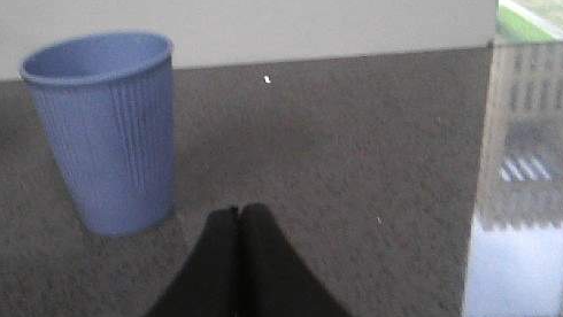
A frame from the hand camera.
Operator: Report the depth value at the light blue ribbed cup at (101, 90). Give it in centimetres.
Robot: 28cm
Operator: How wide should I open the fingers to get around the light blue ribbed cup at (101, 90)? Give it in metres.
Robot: 0.07m
